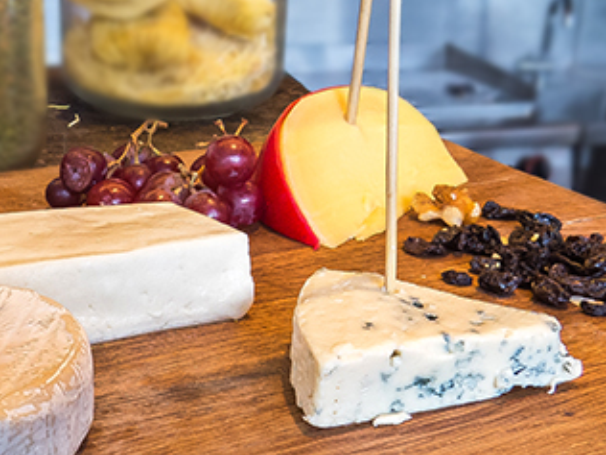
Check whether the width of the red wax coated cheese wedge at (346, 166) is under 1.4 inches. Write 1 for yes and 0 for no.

0

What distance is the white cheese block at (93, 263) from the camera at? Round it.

15 inches

